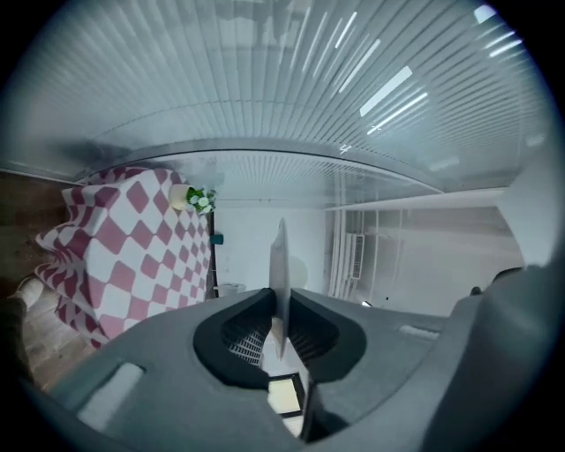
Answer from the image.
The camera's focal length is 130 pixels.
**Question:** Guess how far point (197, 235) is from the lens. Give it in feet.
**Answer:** 2.2 ft.

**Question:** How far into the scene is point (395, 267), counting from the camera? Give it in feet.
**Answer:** 5.9 ft.

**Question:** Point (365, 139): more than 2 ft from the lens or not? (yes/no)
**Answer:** No.

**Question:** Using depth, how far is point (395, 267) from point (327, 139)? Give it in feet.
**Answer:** 8.2 ft.

